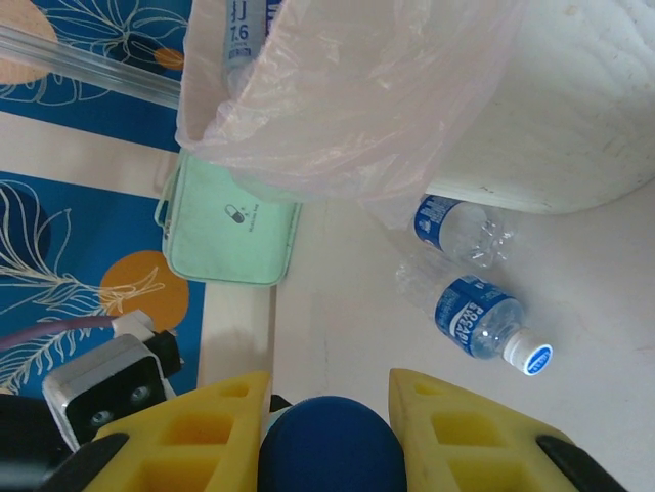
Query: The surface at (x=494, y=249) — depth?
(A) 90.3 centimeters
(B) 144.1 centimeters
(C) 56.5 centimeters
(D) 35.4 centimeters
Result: D
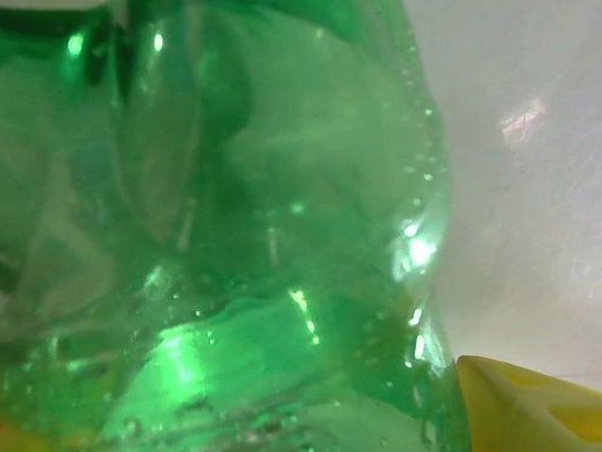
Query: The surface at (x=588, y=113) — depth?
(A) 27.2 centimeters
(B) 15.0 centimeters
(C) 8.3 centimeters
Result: C
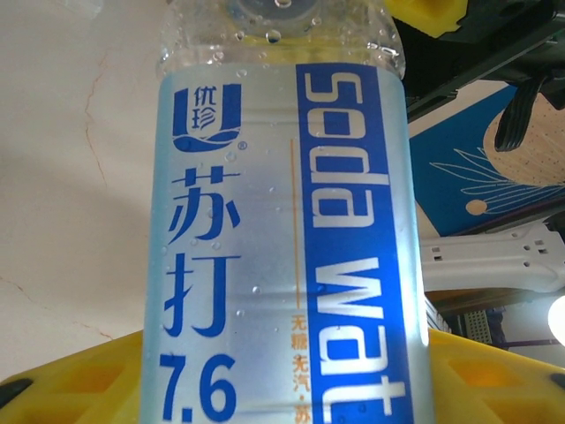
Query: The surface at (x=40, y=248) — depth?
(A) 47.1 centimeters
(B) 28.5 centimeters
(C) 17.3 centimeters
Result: B
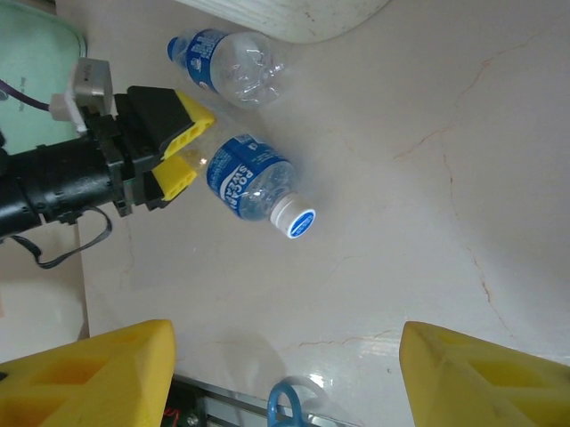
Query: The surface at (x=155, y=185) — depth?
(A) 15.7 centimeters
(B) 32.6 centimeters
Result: B
